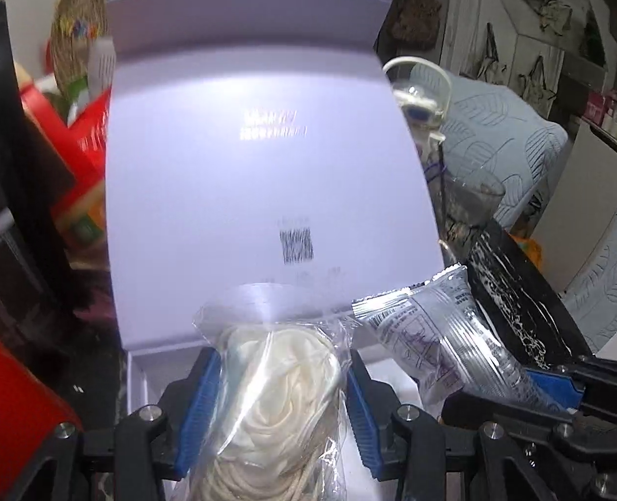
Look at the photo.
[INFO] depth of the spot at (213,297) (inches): 6.3
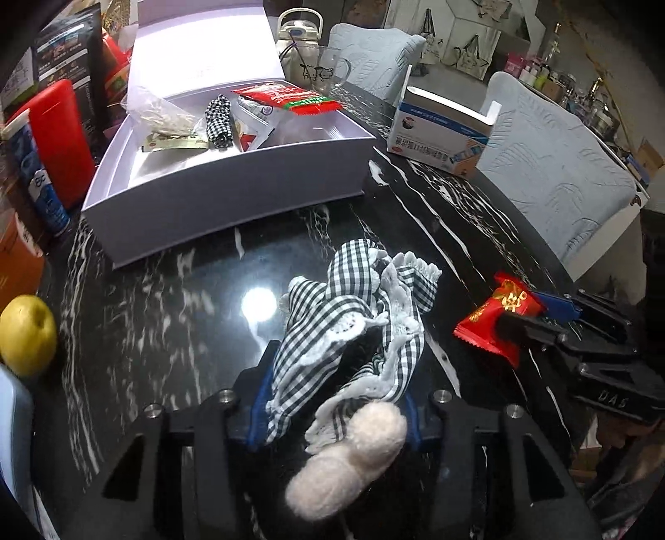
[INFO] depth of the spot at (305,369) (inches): 2.9
